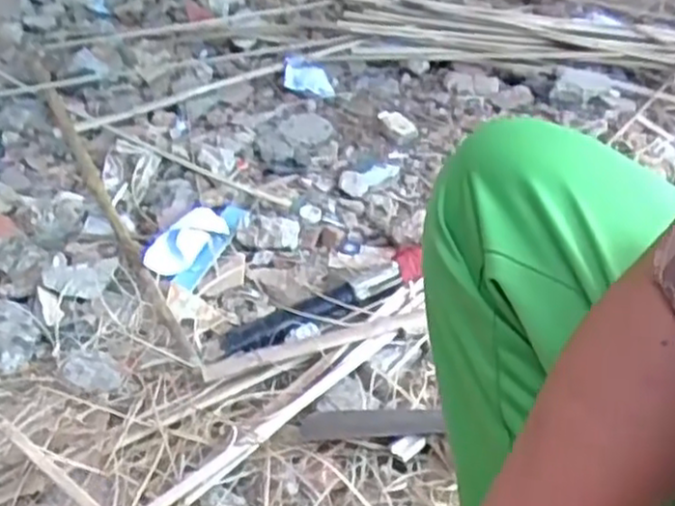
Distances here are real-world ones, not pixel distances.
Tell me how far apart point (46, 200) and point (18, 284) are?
228 millimetres

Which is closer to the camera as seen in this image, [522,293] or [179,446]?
[522,293]

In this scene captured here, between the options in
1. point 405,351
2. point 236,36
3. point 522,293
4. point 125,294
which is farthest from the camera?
point 236,36

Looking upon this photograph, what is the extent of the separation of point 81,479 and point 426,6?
130.1cm

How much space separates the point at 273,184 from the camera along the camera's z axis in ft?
4.104

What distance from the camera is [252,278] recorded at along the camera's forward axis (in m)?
1.053

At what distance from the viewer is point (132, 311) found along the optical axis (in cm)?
99.0

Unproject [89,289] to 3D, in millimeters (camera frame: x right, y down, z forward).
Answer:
(-335, 49, 1024)

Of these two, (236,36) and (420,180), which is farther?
(236,36)

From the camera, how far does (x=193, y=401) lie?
0.851 meters

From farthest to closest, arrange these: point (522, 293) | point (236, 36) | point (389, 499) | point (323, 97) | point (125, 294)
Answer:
point (236, 36)
point (323, 97)
point (125, 294)
point (389, 499)
point (522, 293)

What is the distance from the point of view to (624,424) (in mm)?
331

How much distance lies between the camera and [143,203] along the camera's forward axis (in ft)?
4.010

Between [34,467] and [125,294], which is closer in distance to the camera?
[34,467]

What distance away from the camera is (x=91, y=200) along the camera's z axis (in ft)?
3.990

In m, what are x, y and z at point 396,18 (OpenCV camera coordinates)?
(0.128, -0.508, 1.640)

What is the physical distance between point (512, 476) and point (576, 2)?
157.3 centimetres

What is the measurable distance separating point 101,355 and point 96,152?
554mm

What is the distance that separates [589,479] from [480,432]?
0.620 ft

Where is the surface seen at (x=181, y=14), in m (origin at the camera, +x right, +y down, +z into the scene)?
(-0.403, -0.616, 1.949)

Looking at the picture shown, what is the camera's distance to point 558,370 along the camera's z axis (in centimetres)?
36.3

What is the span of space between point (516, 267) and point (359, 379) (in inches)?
17.10

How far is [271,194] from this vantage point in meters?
1.207
